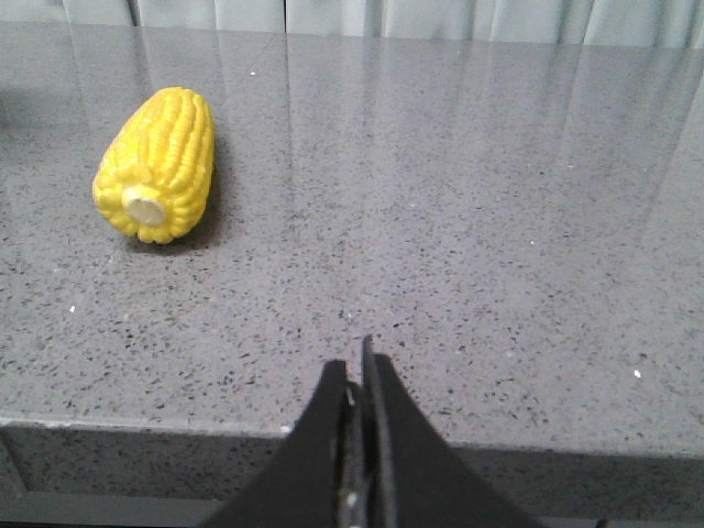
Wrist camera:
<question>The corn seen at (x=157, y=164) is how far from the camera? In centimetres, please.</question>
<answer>25.1</answer>
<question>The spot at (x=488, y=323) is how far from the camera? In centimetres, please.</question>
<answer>23.1</answer>
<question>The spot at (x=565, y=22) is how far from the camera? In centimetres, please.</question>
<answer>70.5</answer>
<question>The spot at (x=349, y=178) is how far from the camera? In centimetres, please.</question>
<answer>34.7</answer>
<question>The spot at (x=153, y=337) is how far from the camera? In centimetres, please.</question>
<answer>21.7</answer>
